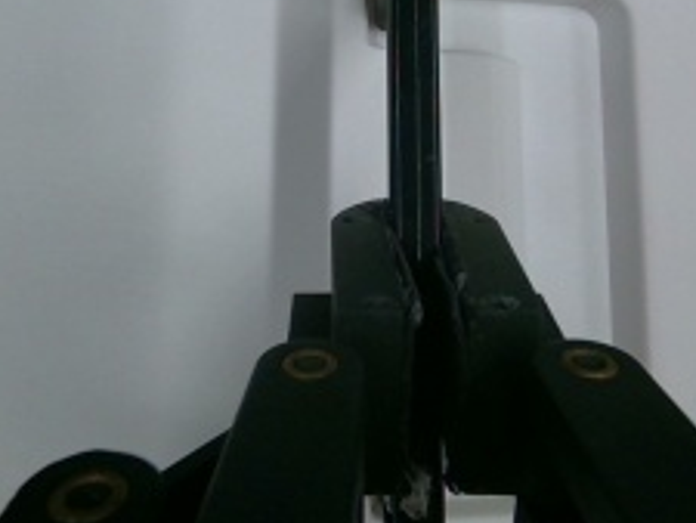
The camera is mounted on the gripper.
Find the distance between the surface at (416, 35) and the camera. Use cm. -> around 9.5cm
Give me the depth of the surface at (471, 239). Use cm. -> around 9.4cm
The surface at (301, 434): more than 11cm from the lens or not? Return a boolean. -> false
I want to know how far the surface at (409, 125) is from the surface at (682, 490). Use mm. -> around 58mm
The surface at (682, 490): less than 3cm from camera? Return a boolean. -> false
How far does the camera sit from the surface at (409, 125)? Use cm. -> around 9.5cm
